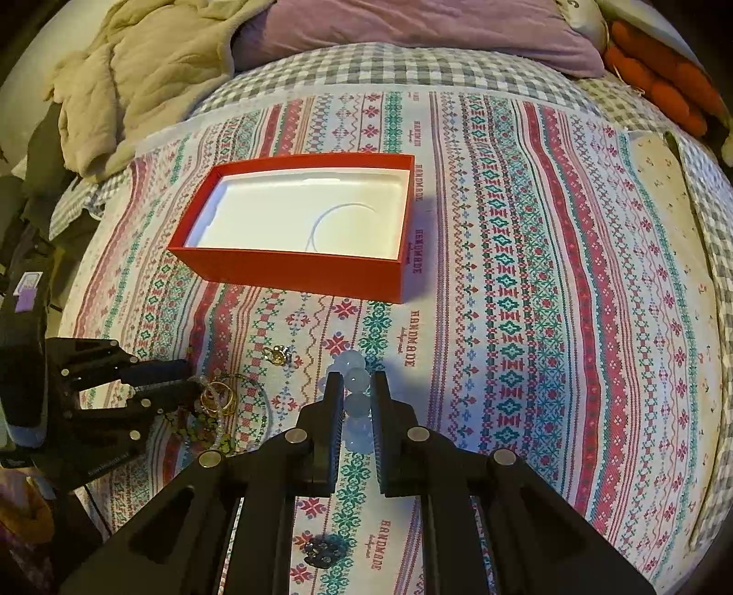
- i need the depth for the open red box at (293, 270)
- 18.7 centimetres
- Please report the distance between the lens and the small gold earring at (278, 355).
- 20.2 centimetres
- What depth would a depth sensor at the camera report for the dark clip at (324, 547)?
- 14.4 centimetres
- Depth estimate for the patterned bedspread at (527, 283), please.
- 19.1 centimetres
